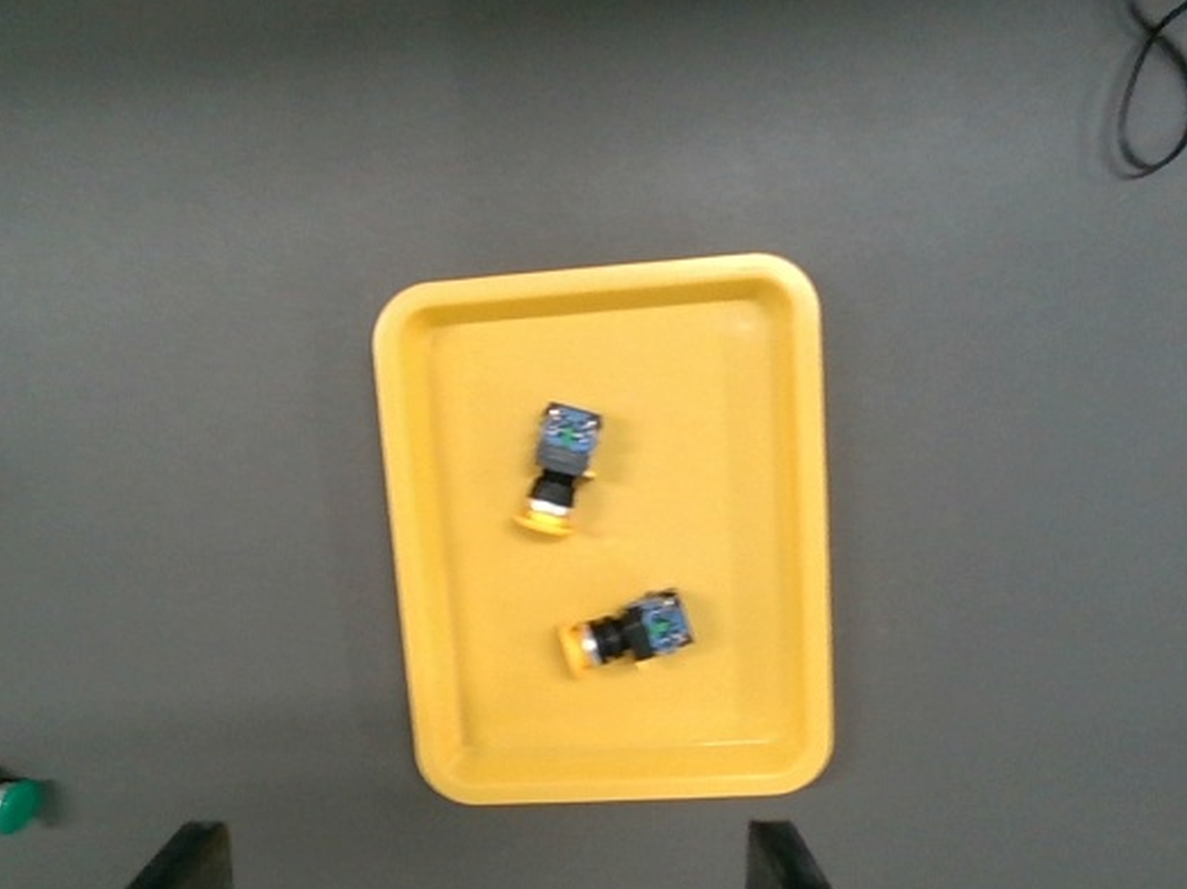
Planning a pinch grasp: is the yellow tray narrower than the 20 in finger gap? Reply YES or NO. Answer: YES
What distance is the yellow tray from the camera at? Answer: 21.6 in
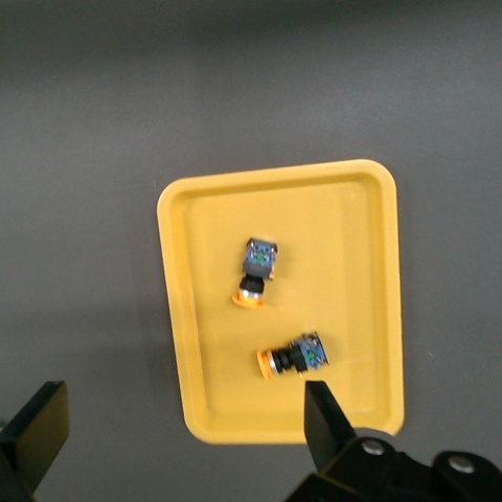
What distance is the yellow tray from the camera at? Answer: 18.6 in
